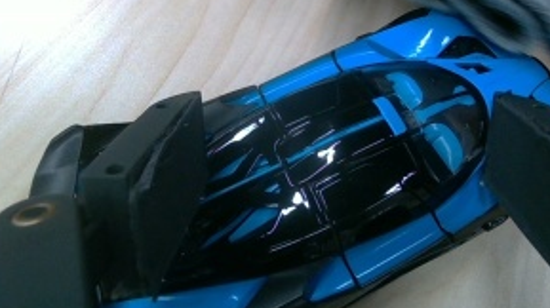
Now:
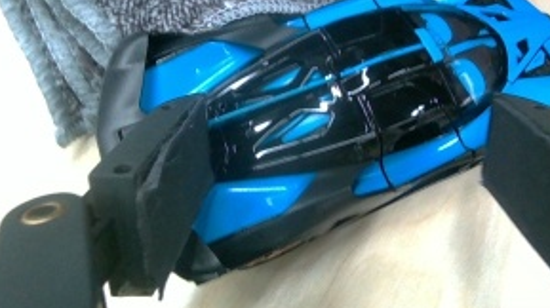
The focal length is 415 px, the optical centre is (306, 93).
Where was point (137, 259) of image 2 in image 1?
on the gripper
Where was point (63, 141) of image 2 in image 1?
hidden
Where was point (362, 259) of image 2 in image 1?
out of view
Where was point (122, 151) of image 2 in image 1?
on the gripper
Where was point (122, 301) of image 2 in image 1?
out of view
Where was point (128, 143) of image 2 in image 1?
on the gripper
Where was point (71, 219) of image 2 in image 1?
on the gripper
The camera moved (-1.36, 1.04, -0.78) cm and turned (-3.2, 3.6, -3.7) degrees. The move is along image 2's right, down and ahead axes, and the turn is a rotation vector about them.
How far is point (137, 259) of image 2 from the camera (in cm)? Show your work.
Match in image 1: it moves with the camera, so can't triangulate
Depth by eye ≈ 6.5 cm
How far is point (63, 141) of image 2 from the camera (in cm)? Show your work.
Match in image 1: hidden, so can't triangulate
Depth by eye ≈ 13.0 cm
